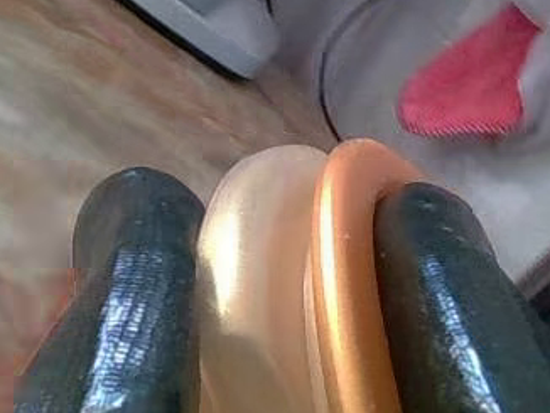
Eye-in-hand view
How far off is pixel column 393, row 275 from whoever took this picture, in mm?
Approx. 78 mm
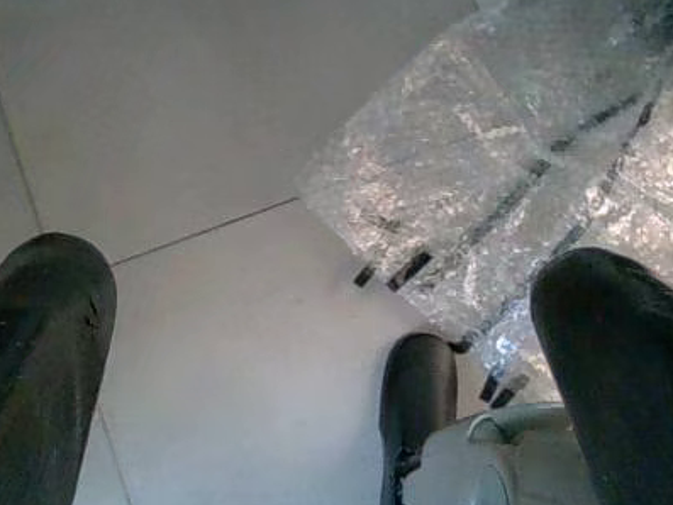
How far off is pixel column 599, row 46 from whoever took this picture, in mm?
Approx. 668 mm
